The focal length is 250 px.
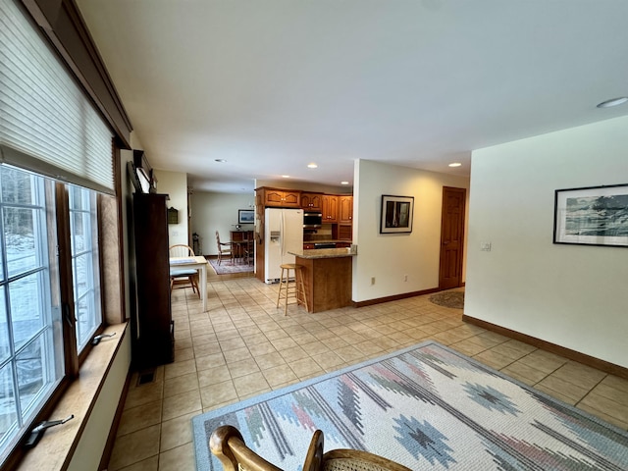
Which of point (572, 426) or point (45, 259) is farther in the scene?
point (572, 426)

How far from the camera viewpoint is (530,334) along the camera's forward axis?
290 centimetres

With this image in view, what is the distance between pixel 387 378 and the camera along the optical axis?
2.23 metres

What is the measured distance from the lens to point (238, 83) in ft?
5.77

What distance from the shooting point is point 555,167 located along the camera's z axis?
105 inches

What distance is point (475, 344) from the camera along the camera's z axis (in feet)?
9.43

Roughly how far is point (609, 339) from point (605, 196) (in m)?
1.34

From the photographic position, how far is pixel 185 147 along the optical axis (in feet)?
10.9

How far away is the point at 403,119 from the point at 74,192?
2.57 meters

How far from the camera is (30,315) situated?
1062 millimetres

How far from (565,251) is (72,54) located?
13.4 feet

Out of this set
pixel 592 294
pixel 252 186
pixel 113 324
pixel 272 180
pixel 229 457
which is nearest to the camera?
pixel 229 457

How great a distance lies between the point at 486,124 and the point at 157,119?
3162mm

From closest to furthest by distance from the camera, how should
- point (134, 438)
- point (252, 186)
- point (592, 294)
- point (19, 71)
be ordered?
point (19, 71), point (134, 438), point (592, 294), point (252, 186)

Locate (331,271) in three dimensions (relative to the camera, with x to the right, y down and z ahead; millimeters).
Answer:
(276, 575, 4023)

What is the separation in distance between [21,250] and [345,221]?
6191mm

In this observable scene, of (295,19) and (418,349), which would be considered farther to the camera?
(418,349)

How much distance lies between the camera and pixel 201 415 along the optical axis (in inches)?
71.4

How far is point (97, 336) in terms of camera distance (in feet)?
5.80

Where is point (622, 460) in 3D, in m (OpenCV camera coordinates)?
(1.82, 1.33, 1.48)

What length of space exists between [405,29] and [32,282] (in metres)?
2.06

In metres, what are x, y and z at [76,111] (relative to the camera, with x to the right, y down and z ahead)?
(-1.25, -0.65, 1.31)
